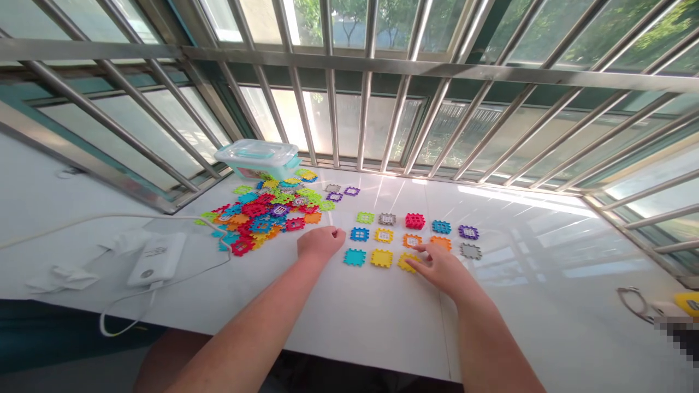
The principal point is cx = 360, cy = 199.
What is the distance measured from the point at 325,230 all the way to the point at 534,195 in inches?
34.78

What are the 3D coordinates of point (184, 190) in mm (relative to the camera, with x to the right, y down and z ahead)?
(-608, -42, 583)

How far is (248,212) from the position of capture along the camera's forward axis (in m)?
0.501

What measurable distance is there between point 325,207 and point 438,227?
1.189ft

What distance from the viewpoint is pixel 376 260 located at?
42.2 cm

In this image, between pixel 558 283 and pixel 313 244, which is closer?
pixel 313 244

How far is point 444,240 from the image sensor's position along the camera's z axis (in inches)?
18.89

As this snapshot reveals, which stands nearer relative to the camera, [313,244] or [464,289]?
[464,289]

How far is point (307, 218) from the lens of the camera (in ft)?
1.704

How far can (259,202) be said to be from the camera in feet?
1.752

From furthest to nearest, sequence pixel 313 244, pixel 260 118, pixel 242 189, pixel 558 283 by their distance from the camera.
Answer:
1. pixel 260 118
2. pixel 558 283
3. pixel 242 189
4. pixel 313 244

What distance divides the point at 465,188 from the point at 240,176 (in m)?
0.912

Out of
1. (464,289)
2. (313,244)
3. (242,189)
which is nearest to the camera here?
(464,289)

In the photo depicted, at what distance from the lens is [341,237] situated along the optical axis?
443 mm

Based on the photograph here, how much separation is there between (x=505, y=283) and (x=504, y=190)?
2.727 feet

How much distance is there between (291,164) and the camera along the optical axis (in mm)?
609

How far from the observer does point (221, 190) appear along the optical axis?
609 mm

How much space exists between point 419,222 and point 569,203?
72.6cm

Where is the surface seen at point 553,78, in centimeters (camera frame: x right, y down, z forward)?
(42.0, -34.7, 36.5)

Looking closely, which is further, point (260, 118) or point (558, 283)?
point (260, 118)

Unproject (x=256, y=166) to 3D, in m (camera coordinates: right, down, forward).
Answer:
(-0.347, -0.144, 0.566)

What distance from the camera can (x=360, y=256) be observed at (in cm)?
43.2

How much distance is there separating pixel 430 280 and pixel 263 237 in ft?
1.405
